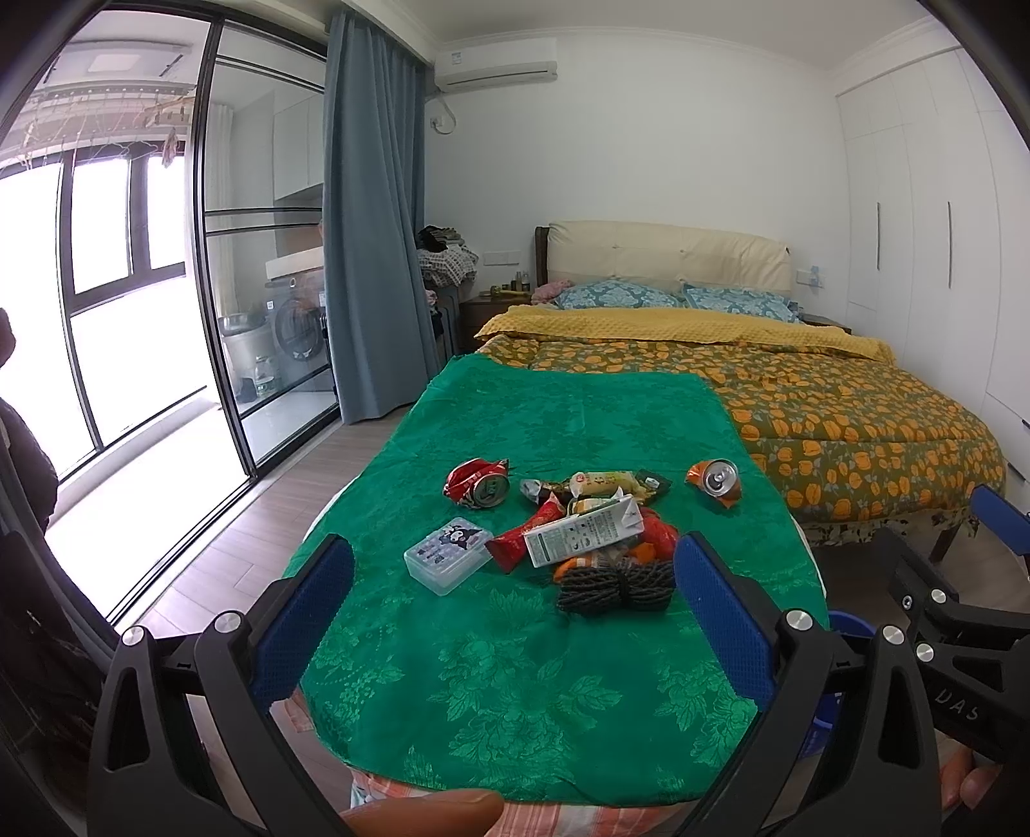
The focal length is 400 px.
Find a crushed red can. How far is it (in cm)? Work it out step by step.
Pixel: (477, 483)
Opposite edges: (445, 483), (508, 483)
Size in the image = 508 - 445 = 63 px
Physical size ≈ 8.5 cm
Depth = focal length * physical size / size in the image = 400 * 8.5 / 63 = 54.0 cm
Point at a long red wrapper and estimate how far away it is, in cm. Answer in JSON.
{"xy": [506, 547], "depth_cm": 42.1}
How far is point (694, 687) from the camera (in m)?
0.262
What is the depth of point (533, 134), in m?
2.114
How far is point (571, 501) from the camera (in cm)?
49.0
